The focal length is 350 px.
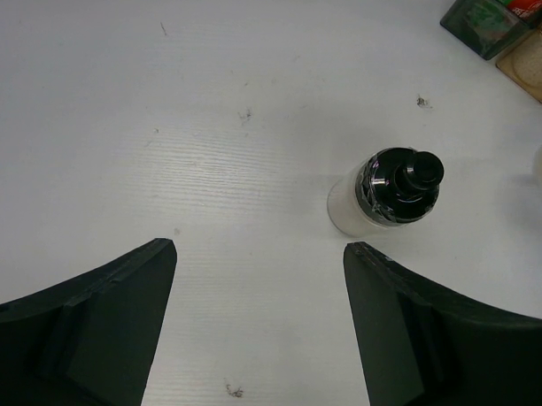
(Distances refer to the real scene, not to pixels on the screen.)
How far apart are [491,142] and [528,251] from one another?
0.123m

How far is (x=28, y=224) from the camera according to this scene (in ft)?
1.085

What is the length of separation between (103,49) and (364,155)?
299mm

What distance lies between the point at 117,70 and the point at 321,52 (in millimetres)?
221

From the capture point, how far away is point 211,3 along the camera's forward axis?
38.5cm

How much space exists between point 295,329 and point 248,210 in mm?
124

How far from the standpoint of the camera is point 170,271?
0.145 metres

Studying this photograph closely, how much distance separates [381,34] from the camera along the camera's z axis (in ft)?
1.290

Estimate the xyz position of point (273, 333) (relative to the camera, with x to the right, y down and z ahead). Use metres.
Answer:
(0.002, 0.125, 0.329)

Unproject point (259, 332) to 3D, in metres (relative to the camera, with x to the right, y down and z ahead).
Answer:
(-0.011, 0.124, 0.328)

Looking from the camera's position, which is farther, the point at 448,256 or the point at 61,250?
the point at 448,256

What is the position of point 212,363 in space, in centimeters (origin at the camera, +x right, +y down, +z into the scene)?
(-5.4, 15.1, 32.0)

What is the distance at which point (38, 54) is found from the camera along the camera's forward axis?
361 millimetres

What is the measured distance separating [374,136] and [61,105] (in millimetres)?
327

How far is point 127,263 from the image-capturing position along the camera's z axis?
10.7 cm

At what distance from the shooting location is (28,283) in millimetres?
321

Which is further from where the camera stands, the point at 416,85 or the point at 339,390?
the point at 416,85

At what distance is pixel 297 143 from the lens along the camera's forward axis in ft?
1.194

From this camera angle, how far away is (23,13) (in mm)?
367

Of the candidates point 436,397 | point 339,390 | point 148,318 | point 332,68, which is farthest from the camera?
point 332,68

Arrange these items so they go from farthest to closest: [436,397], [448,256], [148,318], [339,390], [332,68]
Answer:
[332,68], [448,256], [339,390], [148,318], [436,397]

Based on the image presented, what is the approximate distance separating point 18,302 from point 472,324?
95mm
